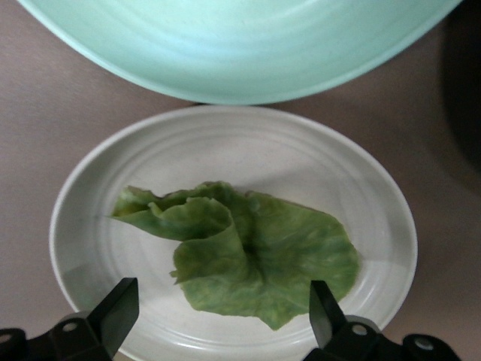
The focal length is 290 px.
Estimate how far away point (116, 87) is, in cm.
14.0
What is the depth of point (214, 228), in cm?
15.4
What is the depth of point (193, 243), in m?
0.152
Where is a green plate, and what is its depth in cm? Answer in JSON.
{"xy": [216, 52], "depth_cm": 12.0}
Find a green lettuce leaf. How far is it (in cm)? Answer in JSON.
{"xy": [251, 252], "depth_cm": 17.0}
